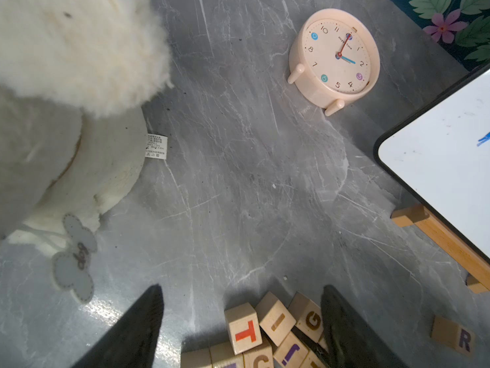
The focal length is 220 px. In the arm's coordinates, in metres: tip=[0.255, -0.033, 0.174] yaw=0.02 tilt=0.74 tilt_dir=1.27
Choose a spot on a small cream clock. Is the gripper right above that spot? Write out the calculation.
Small cream clock: at (334, 54)
Spot straight below the gripper: (205, 253)
Gap right in the picture ≈ 0.161 m
Gap up in the picture ≈ 0.242 m
Picture right, in the arm's axes = (cos(yaw), sin(yaw)) = (cos(0.02), sin(0.02)) = (1.000, 0.020)
Picture up, in the arm's axes = (-sin(yaw), cos(yaw)) = (-0.020, 1.000)
Move = gap right × picture right + gap up × picture up = 0.161 × (1.000, 0.020) + 0.242 × (-0.020, 1.000) = (0.156, 0.245) m
New position = tip + move = (0.255, -0.033) + (0.156, 0.245) = (0.411, 0.212) m
Length of the move = √(0.156² + 0.245²) = 0.290 m
Lined up (within 0.02 m)? 0.290 ≥ 0.02, so no
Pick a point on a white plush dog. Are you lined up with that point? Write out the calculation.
White plush dog: at (54, 51)
Spot straight below the gripper: (205, 253)
Gap right in the picture ≈ -0.067 m
Gap up in the picture ≈ 0.074 m
Picture right, in the arm's axes = (cos(yaw), sin(yaw)) = (cos(0.02), sin(0.02)) = (1.000, 0.020)
Picture up, in the arm's axes = (-sin(yaw), cos(yaw)) = (-0.020, 1.000)
Move = gap right × picture right + gap up × picture up = -0.067 × (1.000, 0.020) + 0.074 × (-0.020, 1.000) = (-0.068, 0.073) m
New position = tip + move = (0.255, -0.033) + (-0.068, 0.073) = (0.187, 0.040) m
Length of the move = √((-0.068)² + 0.073²) = 0.100 m
Lined up (within 0.02 m)? 0.100 ≥ 0.02, so no
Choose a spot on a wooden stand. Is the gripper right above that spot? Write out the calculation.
Wooden stand: at (415, 215)
Spot straight below the gripper: (205, 253)
Gap right in the picture ≈ 0.255 m
Gap up in the picture ≈ 0.039 m
Picture right, in the arm's axes = (cos(yaw), sin(yaw)) = (cos(0.02), sin(0.02)) = (1.000, 0.020)
Picture up, in the arm's axes = (-sin(yaw), cos(yaw)) = (-0.020, 1.000)
Move = gap right × picture right + gap up × picture up = 0.255 × (1.000, 0.020) + 0.039 × (-0.020, 1.000) = (0.254, 0.044) m
New position = tip + move = (0.255, -0.033) + (0.254, 0.044) = (0.509, 0.011) m
Length of the move = √(0.254² + 0.044²) = 0.258 m
Lined up (within 0.02 m)? 0.258 ≥ 0.02, so no
